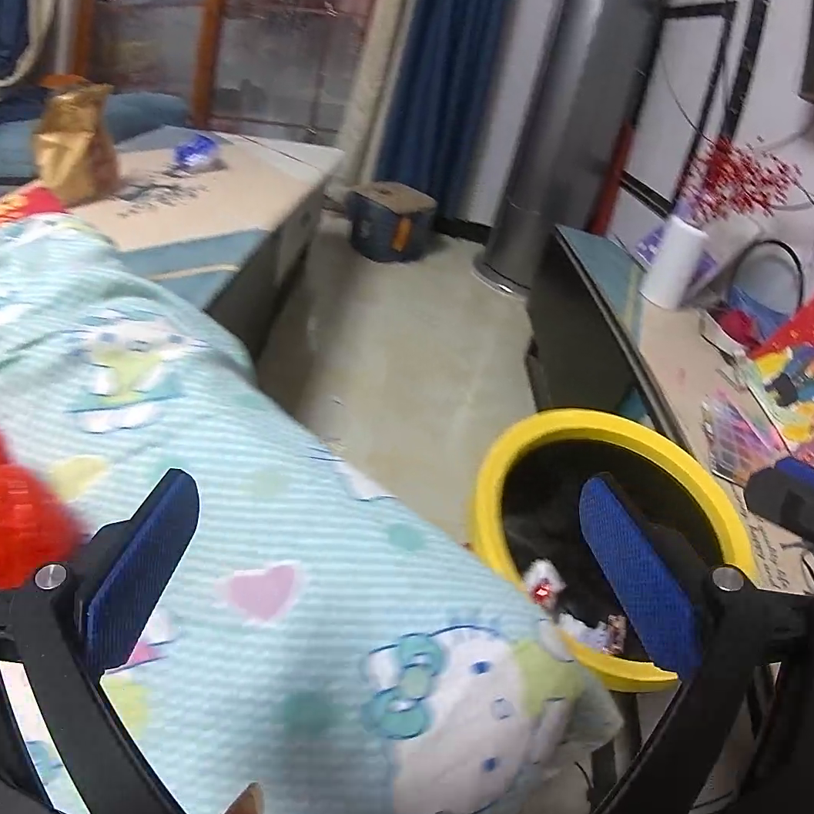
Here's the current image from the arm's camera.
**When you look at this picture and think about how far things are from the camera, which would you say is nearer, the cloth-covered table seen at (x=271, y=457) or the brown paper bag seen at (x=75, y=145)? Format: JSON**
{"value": "cloth-covered table"}

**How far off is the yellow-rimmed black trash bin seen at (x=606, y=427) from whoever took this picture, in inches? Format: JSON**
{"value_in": 16.4}

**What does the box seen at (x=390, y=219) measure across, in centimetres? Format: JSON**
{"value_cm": 32.2}

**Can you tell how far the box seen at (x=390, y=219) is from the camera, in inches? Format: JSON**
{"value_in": 66.7}

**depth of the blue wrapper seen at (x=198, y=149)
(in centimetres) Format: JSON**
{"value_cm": 106.4}

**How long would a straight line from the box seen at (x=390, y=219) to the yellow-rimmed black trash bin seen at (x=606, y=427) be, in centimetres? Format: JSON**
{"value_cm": 140.4}

